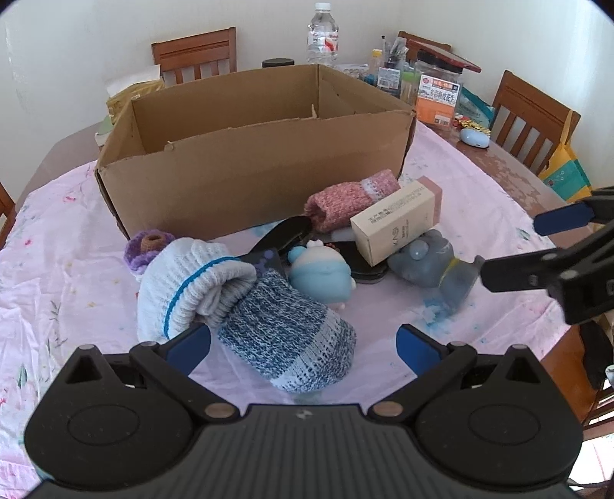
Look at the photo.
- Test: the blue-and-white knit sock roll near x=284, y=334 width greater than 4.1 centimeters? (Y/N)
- Y.
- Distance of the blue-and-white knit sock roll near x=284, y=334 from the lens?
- 15.3 centimeters.
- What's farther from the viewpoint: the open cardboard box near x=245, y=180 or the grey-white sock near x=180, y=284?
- The open cardboard box.
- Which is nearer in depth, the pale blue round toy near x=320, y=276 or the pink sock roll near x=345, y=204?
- The pale blue round toy.
